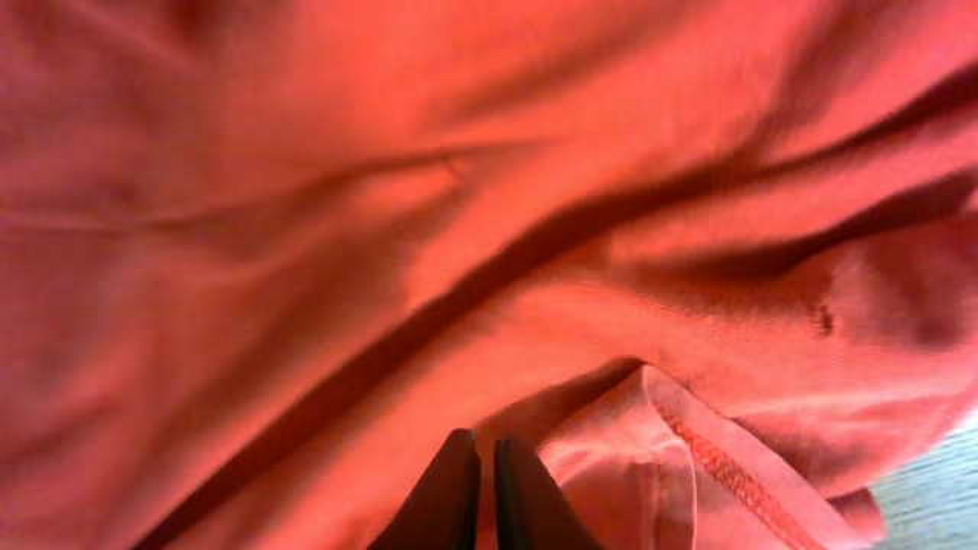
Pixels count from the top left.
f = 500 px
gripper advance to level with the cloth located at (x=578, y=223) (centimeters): 5.6
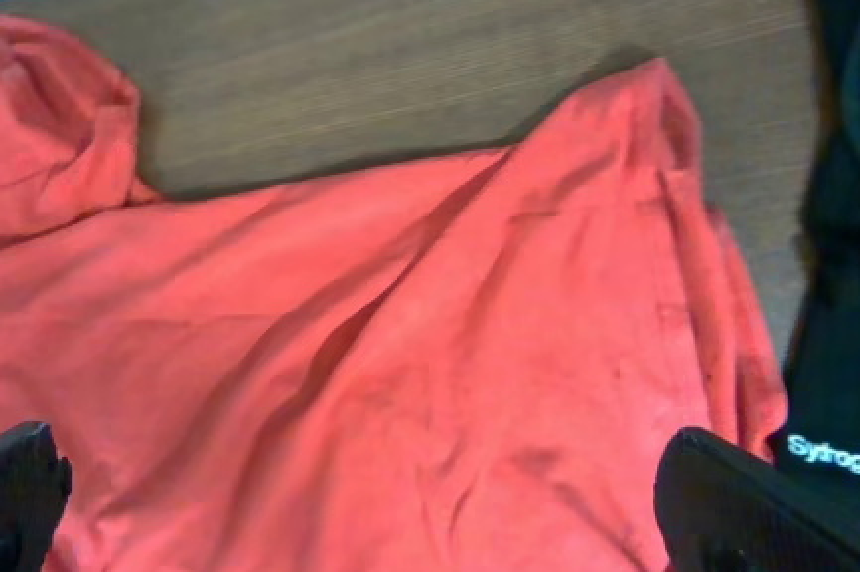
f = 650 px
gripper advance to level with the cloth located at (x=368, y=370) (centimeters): 23.7
